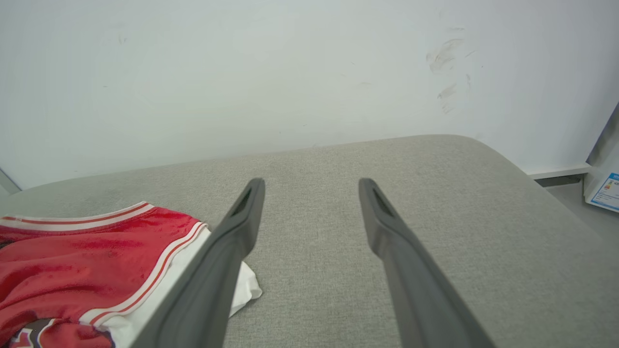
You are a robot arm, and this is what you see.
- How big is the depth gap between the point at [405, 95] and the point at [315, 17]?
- 9.6 cm
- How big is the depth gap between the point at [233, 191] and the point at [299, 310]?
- 15.5 cm
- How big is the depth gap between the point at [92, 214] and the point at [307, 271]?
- 12.5 cm
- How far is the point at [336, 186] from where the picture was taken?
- 35.5 cm
